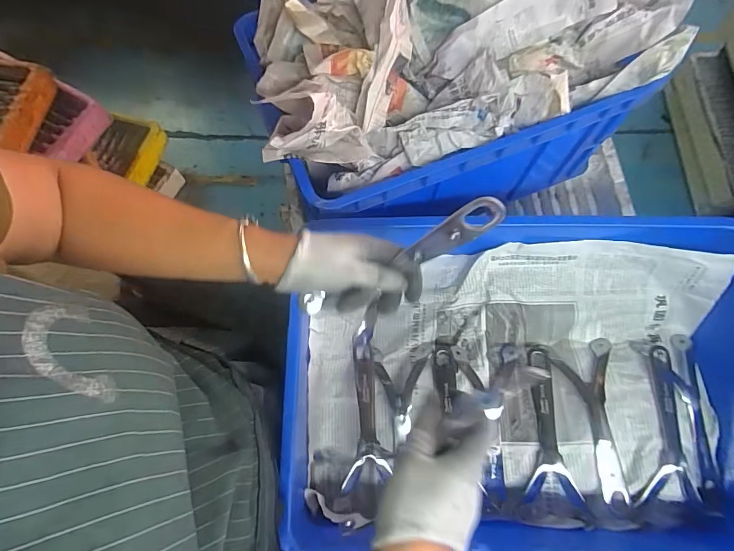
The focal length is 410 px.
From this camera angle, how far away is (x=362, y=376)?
20.69 inches

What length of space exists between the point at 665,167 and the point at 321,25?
1.353m

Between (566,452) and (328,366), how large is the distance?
0.299 metres

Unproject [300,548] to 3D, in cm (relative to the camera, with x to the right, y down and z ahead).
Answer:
(-6.4, 25.9, 38.5)

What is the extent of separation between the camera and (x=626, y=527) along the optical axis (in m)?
0.454

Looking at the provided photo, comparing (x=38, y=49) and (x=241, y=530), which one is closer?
(x=241, y=530)

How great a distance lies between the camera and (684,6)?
542mm

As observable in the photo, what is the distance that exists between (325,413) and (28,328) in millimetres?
370

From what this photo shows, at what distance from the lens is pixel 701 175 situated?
1273mm

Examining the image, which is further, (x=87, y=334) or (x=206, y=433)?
(x=206, y=433)

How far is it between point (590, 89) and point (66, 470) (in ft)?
2.197

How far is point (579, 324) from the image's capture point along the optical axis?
0.532 m

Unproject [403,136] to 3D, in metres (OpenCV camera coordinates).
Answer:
(0.046, -0.177, 0.521)

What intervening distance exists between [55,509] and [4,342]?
0.255 ft

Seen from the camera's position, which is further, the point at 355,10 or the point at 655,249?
the point at 355,10

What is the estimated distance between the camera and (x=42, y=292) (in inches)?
8.50

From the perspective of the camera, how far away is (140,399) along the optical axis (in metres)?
0.226

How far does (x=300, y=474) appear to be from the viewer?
0.456 metres

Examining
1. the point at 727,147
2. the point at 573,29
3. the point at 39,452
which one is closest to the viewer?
the point at 39,452

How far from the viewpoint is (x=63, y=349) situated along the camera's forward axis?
203mm

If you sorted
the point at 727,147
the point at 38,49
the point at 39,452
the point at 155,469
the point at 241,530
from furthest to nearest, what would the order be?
the point at 38,49, the point at 727,147, the point at 241,530, the point at 155,469, the point at 39,452

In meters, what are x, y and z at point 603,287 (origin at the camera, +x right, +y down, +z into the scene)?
(0.303, 0.016, 0.526)

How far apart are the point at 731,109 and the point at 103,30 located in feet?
7.594
